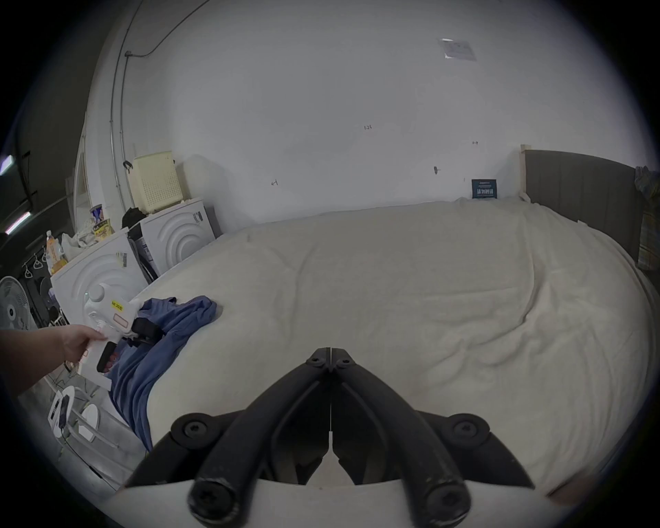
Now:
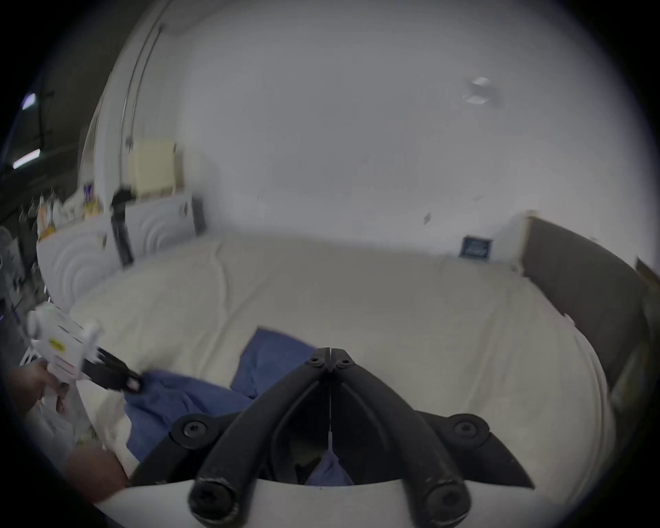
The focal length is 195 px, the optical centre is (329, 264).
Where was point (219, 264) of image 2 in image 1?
[257, 244]
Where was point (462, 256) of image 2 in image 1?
[475, 197]
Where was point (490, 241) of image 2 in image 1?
[494, 180]
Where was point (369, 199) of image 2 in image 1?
[380, 163]
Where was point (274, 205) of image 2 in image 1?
[290, 190]
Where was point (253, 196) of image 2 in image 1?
[266, 186]
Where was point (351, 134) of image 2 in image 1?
[350, 109]
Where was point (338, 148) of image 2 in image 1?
[341, 124]
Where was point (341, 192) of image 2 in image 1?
[353, 162]
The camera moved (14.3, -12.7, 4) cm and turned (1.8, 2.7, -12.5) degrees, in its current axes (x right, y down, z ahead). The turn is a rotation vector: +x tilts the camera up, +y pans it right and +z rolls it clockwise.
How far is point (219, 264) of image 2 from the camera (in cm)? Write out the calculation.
In image 1: (257, 244)
Lens distortion: too large to triangulate
Depth ~ 73.6 cm
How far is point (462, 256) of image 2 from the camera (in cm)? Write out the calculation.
In image 1: (475, 197)
Lens distortion: too large to triangulate
Depth ~ 90.5 cm
